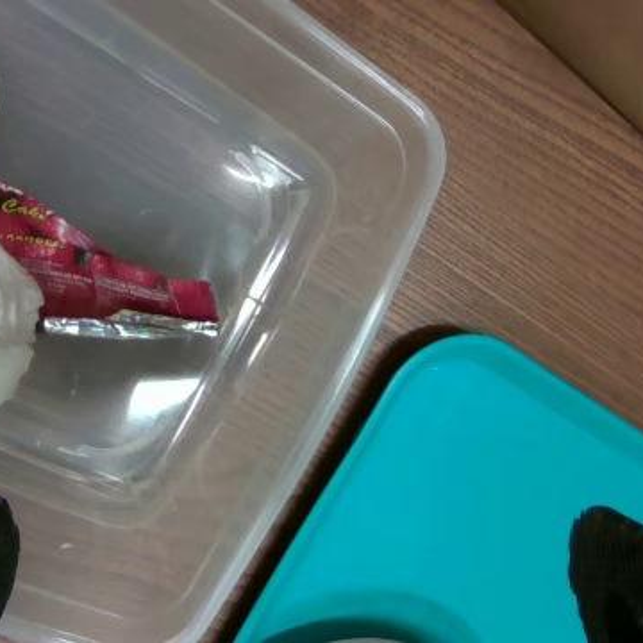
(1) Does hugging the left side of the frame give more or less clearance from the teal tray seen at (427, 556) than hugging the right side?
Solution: More
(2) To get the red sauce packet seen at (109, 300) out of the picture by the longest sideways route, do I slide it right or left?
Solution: Right
